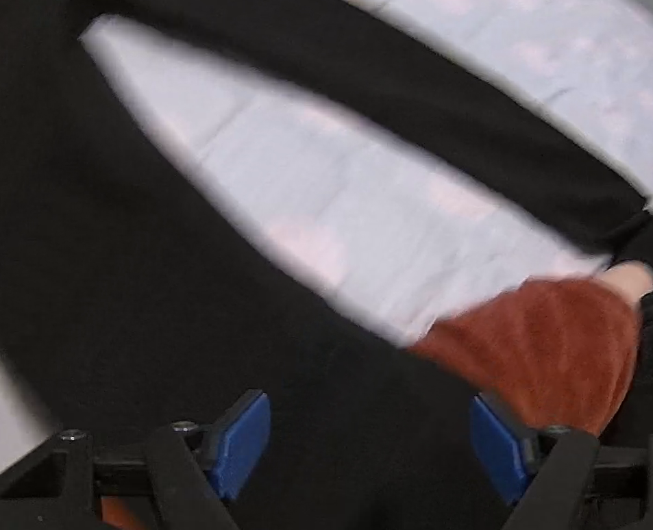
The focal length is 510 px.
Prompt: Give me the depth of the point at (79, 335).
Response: About 30.7 centimeters.

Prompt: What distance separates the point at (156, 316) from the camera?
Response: Roughly 32.4 centimeters.

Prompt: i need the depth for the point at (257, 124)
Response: Depth: 43.4 centimeters.

